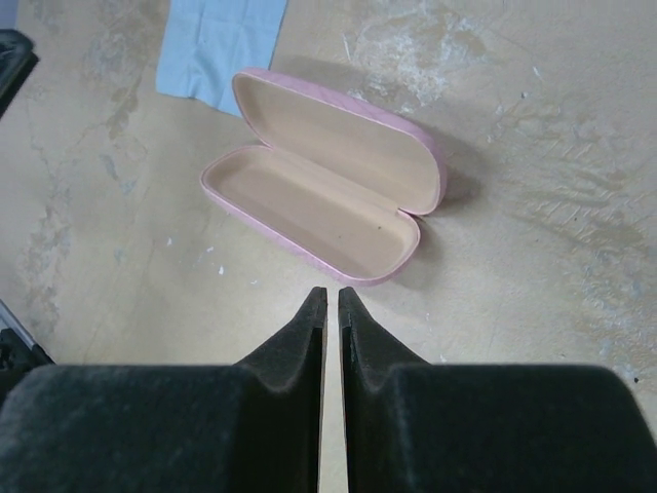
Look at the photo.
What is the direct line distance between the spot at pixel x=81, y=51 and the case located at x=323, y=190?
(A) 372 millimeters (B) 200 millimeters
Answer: (A)
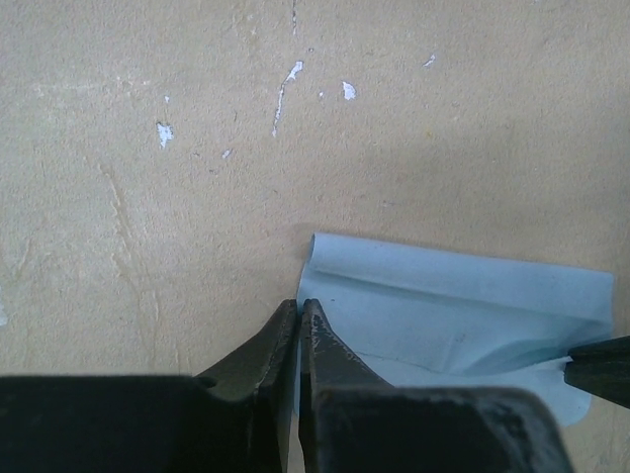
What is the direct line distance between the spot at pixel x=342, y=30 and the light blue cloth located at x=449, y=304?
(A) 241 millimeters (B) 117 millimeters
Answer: (B)
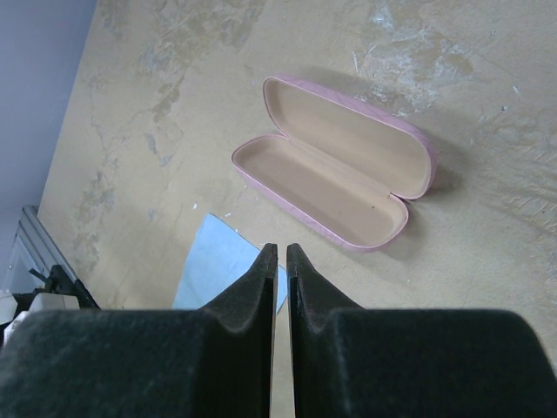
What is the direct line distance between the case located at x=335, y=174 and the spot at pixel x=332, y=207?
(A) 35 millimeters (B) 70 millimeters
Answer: (A)
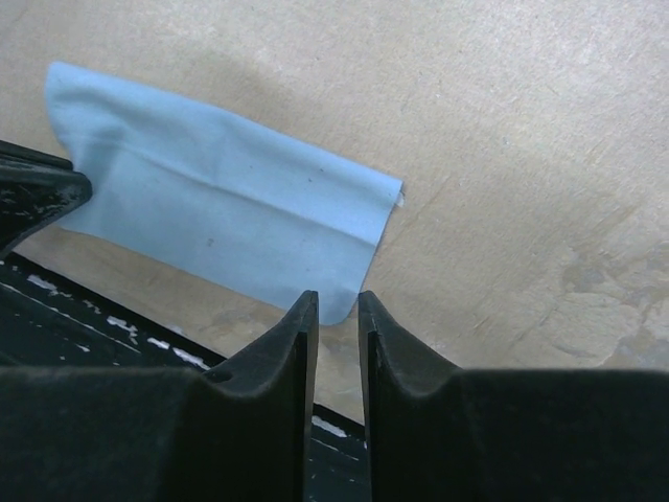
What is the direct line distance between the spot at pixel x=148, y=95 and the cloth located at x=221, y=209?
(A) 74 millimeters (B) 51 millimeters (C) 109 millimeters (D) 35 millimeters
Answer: (B)
